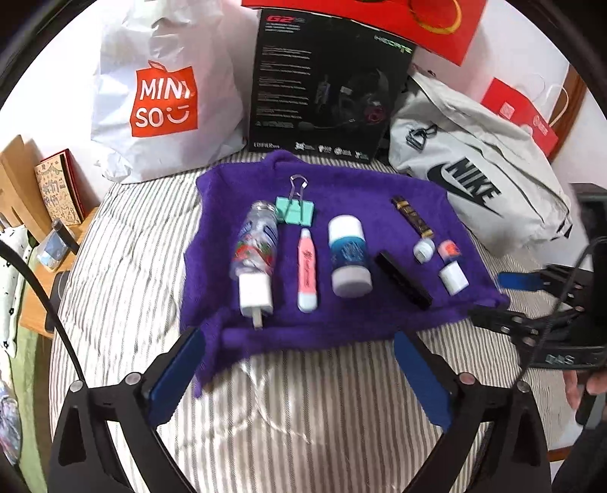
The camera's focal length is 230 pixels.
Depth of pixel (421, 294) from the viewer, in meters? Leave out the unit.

0.218

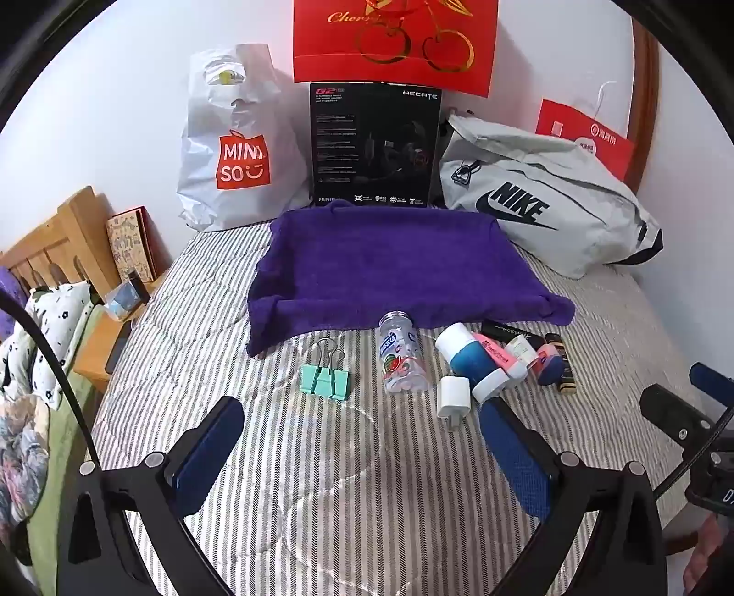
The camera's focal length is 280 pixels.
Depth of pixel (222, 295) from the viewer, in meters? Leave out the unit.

0.334

